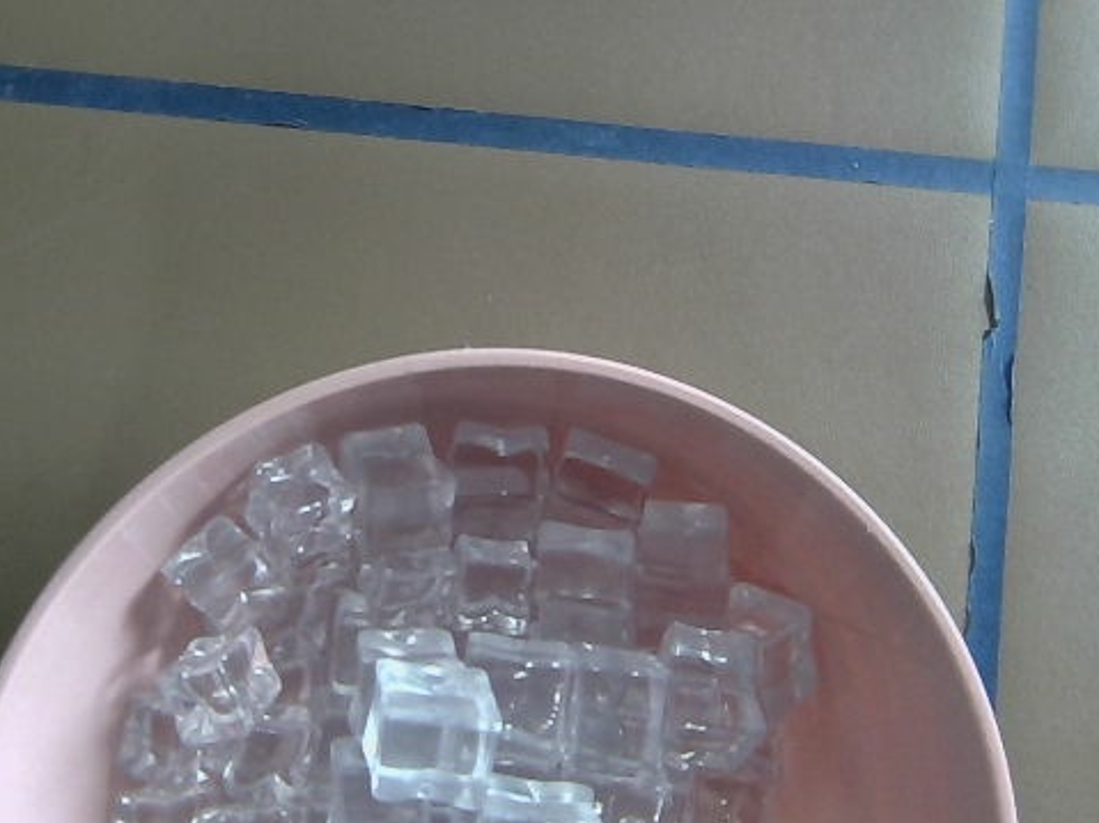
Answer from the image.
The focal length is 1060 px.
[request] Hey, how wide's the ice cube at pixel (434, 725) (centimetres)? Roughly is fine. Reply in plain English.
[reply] Width-wise, the ice cube at pixel (434, 725) comes in at 3 cm.
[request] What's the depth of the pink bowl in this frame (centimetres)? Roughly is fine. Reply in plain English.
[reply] From where the picture was taken, the pink bowl is about 23 cm away.
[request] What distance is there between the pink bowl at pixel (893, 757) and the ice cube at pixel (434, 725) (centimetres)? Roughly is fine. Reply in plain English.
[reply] The distance from the pink bowl at pixel (893, 757) to the ice cube at pixel (434, 725) is 10 cm.
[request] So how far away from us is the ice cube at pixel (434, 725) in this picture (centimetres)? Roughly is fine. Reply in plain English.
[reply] Along the camera's viewing axis, the ice cube at pixel (434, 725) is 22 cm out.
